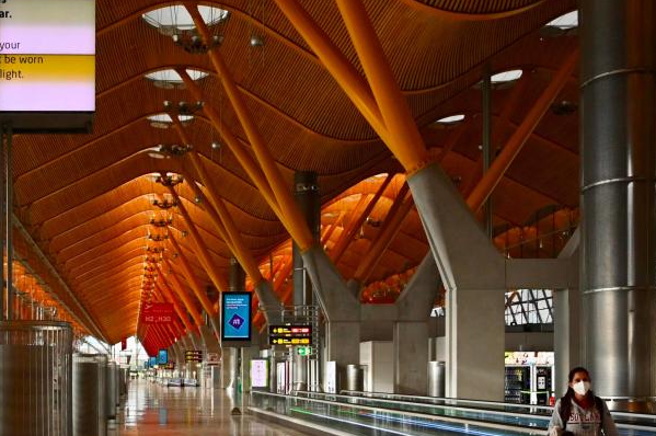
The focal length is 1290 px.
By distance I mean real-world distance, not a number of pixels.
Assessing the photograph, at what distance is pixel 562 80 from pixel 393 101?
1077 cm

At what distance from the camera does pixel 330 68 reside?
26495 millimetres

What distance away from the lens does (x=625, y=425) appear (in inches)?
526

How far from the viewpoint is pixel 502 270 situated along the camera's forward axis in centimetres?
2434

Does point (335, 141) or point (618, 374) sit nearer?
point (618, 374)

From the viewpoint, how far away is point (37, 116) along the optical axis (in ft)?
36.7

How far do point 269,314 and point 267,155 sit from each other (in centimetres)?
1704

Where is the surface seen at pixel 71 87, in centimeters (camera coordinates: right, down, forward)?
(-222, -113, 1108)

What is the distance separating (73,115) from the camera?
11.2 m

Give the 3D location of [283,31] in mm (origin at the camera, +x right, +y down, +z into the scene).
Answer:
(-1297, -5425, 37428)

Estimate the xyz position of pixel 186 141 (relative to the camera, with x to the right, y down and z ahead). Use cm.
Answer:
(-623, -335, 5683)

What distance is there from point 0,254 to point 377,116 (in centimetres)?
1413

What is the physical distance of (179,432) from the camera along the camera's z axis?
31.2 meters

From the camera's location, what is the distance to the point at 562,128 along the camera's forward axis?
171 feet

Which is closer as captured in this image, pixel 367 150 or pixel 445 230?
pixel 445 230

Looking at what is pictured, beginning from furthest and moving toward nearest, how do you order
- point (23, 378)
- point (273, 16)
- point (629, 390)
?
point (273, 16) > point (629, 390) > point (23, 378)

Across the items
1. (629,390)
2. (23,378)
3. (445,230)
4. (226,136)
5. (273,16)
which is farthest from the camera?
(226,136)

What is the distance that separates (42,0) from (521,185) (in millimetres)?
49617

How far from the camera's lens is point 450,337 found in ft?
80.2

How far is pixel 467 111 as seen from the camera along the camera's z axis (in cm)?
4761

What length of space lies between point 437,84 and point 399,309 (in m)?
8.70

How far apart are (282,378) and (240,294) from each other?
3656mm

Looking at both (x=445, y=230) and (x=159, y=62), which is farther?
(x=159, y=62)
